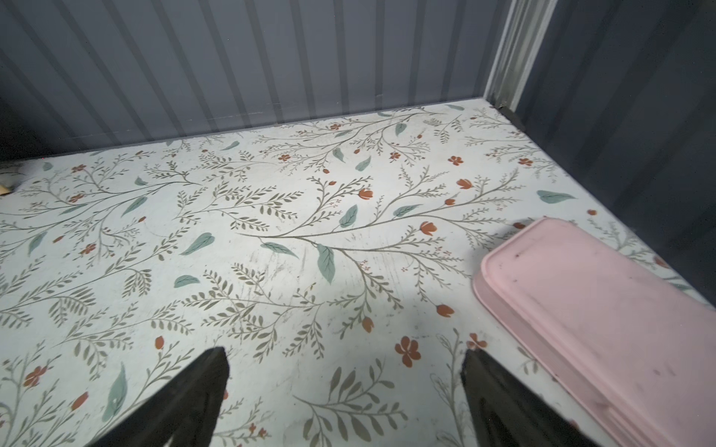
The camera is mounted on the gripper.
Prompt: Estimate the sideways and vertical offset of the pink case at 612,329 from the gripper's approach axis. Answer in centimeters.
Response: You'd move 15.1 centimetres right and 2.9 centimetres down.

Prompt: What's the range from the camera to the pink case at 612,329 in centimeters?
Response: Somewhere near 14.3 centimetres.

